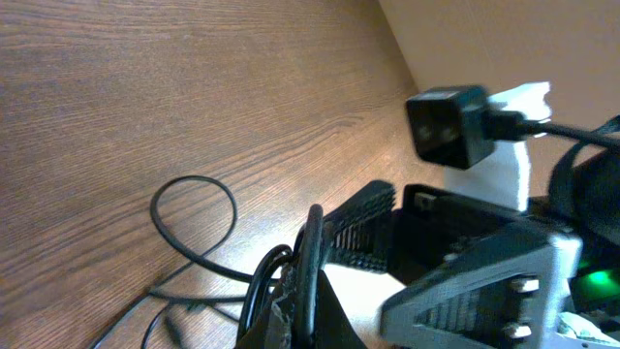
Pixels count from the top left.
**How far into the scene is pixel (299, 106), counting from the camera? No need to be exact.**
It's 0.44 m away.

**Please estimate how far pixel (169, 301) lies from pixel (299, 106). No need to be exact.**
Best guess: 0.29 m.

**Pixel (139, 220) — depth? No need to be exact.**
Estimated at 0.25 m.

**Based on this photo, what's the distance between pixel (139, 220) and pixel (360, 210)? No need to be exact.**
Straight line: 0.18 m.

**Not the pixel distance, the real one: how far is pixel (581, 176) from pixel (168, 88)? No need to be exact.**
I'd say 0.33 m.

